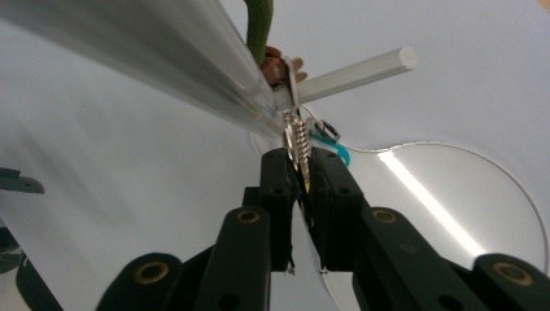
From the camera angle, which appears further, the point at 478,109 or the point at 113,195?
the point at 113,195

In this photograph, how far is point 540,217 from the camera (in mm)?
212

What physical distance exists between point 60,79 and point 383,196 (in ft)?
1.08

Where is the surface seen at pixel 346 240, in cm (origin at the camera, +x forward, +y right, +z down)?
(7.8, 2.0, 2.4)

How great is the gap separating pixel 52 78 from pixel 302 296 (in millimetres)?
324

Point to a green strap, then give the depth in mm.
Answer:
(260, 26), 85 mm

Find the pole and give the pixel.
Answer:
[162,64]

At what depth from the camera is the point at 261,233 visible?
0.06 m

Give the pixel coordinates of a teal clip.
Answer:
(344, 153)

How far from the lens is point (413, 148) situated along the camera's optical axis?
0.23m

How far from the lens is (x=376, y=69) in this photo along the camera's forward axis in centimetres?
8.5

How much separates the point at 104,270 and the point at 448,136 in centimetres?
33.8

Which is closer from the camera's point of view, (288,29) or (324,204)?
(324,204)

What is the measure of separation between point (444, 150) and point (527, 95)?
0.08 metres

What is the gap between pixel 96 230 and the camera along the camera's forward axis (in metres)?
0.28

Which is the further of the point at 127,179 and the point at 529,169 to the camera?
the point at 127,179

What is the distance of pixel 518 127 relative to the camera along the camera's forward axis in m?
0.22

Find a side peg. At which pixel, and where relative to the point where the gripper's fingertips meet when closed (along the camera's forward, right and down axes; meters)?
(363,69), offset (-0.025, 0.019, -0.033)

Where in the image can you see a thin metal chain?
[298, 139]

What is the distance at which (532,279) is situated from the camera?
2.09 inches

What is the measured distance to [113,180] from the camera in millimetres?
275

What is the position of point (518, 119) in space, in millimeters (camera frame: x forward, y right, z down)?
(221, 193, -28)
